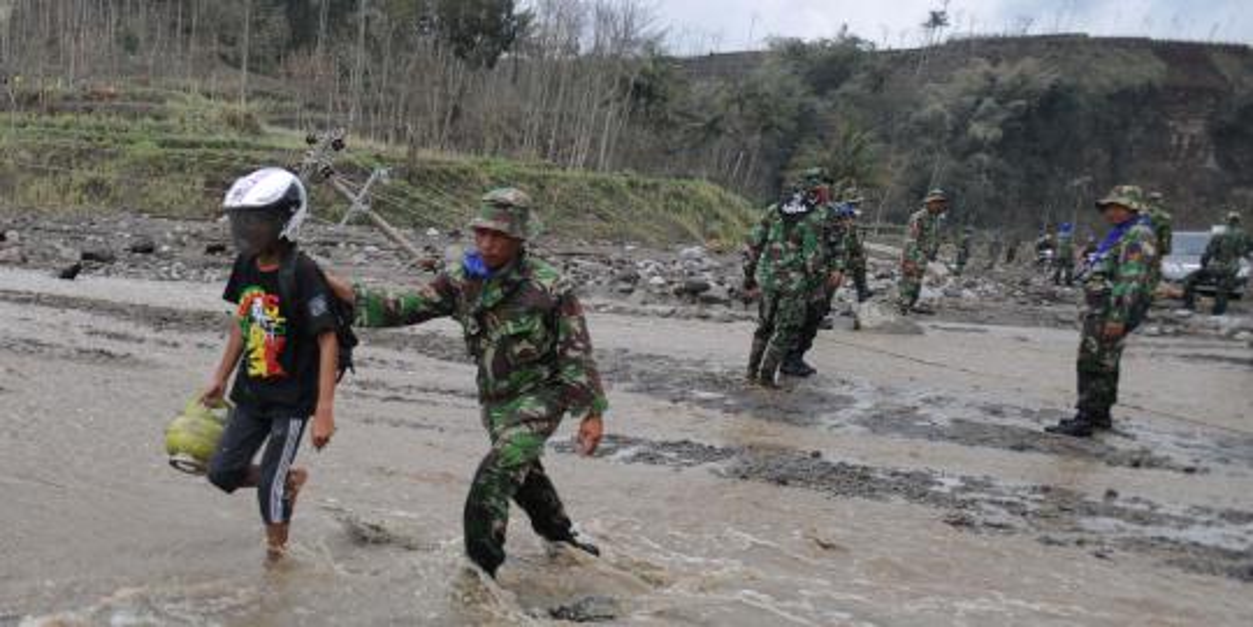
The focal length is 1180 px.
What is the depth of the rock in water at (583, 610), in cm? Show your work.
Endpoints: (548, 611), (619, 608)
Real size ≈ 25.3 cm
Size in the image = √((619 − 548)² + (611 − 608)²) = 71 px
Distance = focal length × real size ÷ size in the image = 1180 × 25.3 ÷ 71 = 420.5 cm
